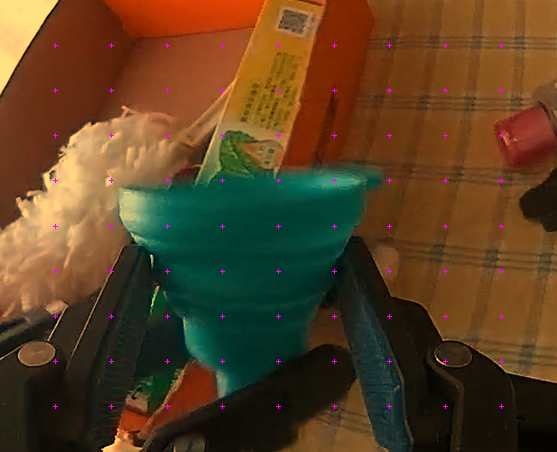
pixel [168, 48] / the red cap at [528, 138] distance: 31.3 cm
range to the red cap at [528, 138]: 23.5 cm
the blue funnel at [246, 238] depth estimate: 10.4 cm
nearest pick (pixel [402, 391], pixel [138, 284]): pixel [402, 391]
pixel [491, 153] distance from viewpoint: 26.8 cm
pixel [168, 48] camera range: 41.9 cm
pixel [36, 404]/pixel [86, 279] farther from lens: pixel [86, 279]
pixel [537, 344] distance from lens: 22.3 cm
